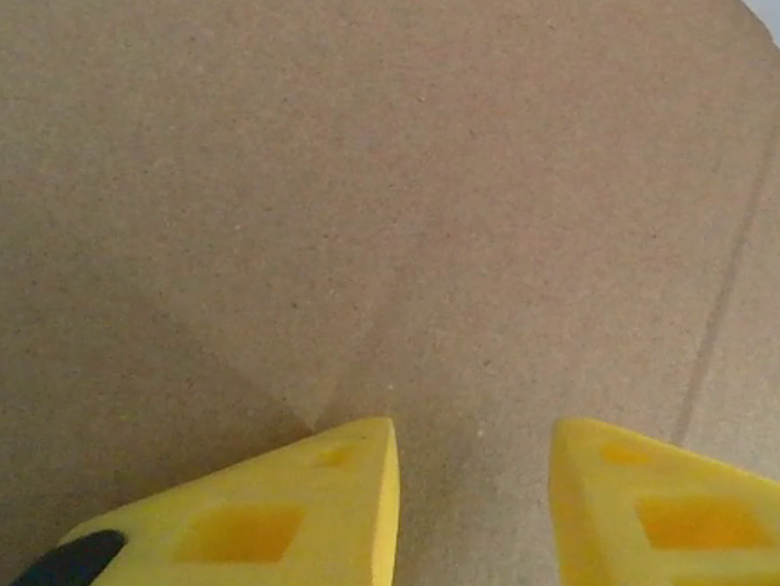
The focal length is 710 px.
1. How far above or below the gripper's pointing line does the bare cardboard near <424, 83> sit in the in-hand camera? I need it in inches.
Around 1.6 in up, I think.
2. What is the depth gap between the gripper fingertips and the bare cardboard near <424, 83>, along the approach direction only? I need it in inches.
1.4 in in the pointing direction.
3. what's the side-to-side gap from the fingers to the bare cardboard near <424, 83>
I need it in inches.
0.3 in left to line up with the bare cardboard near <424, 83>.
